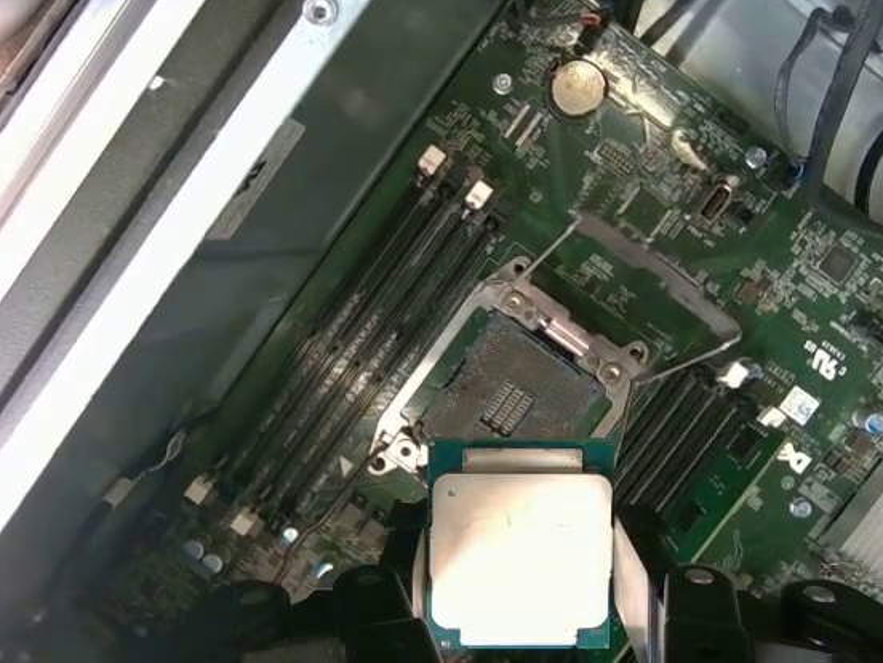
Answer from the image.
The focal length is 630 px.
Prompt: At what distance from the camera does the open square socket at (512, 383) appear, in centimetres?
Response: It's 24.6 centimetres away.

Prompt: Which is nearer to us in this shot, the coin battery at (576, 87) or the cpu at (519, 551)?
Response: I'd say the cpu.

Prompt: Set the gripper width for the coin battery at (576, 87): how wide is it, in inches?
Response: Just about 0.8 inches.

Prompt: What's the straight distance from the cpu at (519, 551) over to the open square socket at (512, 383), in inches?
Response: That's roughly 4.1 inches.

